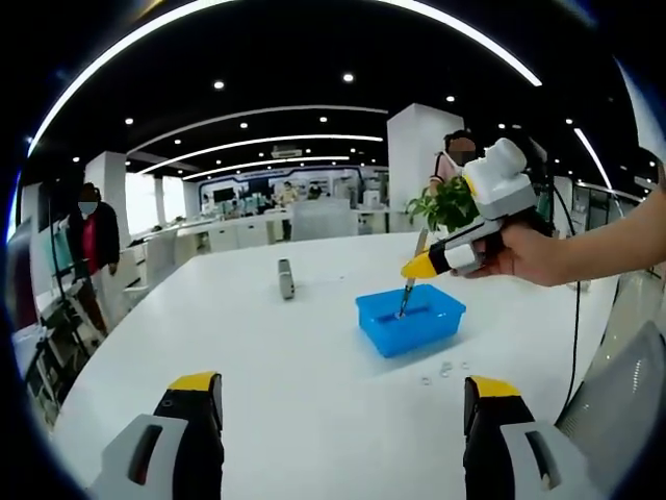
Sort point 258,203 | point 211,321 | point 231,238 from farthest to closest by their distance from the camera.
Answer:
point 258,203 > point 231,238 > point 211,321

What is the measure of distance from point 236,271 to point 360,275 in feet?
1.444

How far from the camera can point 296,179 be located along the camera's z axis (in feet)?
16.062

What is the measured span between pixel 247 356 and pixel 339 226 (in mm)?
1667

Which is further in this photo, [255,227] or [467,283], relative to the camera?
[255,227]

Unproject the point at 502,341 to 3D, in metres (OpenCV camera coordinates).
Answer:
(0.286, 0.131, 0.311)

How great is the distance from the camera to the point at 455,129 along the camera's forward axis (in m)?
2.655

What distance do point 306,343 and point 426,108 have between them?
356.3cm

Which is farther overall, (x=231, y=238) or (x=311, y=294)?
(x=231, y=238)

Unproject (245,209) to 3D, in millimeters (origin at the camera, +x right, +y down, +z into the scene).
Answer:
(-2373, -1411, 4704)

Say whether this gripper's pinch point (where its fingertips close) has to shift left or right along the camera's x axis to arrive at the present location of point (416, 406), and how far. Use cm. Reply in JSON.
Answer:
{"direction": "right", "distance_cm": 8.5}

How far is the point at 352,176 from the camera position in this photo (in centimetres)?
503.6

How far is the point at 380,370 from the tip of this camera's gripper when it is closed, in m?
0.202

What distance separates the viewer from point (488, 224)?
0.186 m

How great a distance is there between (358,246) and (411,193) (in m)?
2.569

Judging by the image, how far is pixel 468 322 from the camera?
1.251ft

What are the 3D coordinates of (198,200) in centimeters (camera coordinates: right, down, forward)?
(-414.2, -194.2, 497.6)

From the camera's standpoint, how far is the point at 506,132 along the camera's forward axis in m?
2.784

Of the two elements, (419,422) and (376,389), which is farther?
(376,389)

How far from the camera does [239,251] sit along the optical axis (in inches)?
39.06

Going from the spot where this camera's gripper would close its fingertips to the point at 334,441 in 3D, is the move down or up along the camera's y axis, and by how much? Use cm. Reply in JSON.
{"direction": "down", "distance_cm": 12.9}

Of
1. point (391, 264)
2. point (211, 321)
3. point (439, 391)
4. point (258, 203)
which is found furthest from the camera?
point (258, 203)

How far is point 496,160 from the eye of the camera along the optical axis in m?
0.155

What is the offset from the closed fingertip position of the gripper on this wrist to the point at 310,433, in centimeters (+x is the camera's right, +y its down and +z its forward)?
(-4.2, 12.6, 7.9)

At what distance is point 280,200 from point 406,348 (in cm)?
514.9

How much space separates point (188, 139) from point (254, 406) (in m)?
4.935

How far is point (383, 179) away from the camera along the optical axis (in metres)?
4.736
